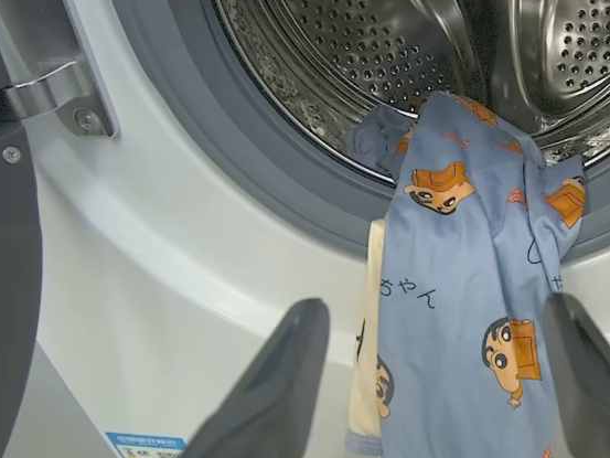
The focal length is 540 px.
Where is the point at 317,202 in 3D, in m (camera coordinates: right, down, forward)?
(0.008, -0.015, 0.321)

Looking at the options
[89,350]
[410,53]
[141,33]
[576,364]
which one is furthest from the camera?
[410,53]

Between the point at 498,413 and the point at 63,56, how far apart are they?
288 mm

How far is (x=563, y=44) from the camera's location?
0.554 m

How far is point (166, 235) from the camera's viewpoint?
1.168ft

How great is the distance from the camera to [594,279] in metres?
0.299

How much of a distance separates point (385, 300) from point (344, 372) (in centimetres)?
9.0

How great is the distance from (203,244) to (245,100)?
0.090m

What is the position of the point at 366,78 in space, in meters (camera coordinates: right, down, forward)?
(0.072, -0.177, 0.643)

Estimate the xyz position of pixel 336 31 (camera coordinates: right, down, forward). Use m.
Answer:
(0.035, -0.224, 0.622)

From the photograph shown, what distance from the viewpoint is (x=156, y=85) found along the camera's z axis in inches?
11.71

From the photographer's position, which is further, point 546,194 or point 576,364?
point 546,194

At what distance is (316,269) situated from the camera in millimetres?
348

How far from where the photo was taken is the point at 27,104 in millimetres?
282

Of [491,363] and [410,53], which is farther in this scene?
[410,53]

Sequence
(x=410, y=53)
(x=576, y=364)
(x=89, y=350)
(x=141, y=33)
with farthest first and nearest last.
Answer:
(x=410, y=53) > (x=89, y=350) > (x=141, y=33) > (x=576, y=364)

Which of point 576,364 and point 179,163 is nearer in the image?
point 576,364

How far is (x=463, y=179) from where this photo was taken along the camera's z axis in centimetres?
32.5

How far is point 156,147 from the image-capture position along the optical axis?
1.055ft

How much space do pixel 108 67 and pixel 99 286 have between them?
0.138 metres

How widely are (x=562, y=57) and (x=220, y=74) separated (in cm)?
42.7

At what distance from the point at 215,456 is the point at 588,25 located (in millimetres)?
612

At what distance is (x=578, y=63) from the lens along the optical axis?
561mm
